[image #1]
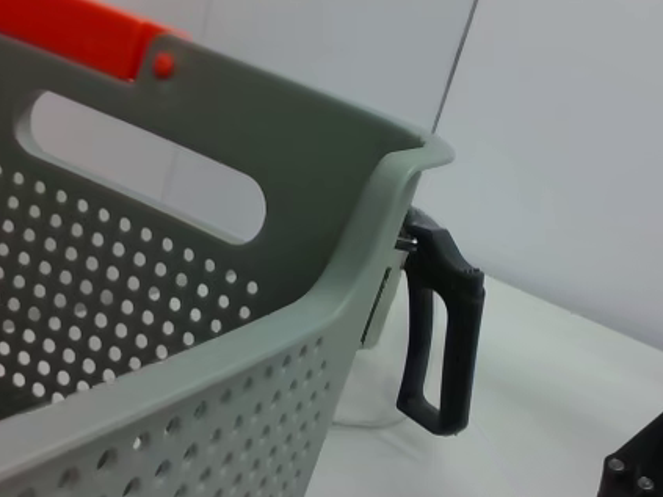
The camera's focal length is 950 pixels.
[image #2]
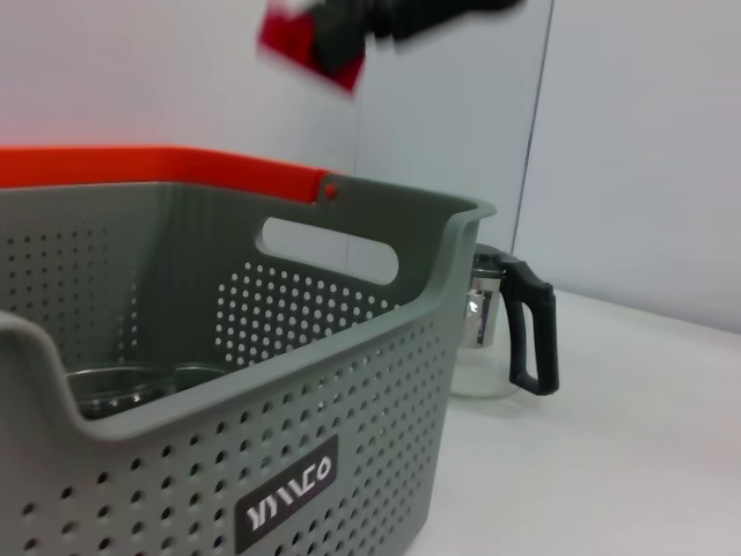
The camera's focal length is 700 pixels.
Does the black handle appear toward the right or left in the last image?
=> right
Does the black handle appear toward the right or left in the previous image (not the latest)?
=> right
